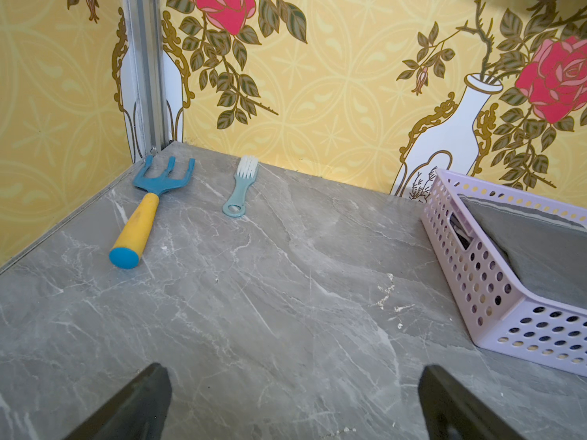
Q: hmm, the grey cloth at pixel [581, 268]... left of my hand or right?
A: right
Q: What's the z-distance of the basket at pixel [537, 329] from the camera? A rough figure will do.
A: about 239 millimeters
Q: how far sideways is the basket from the tool tip
A rough figure will do.
A: right 223 millimeters
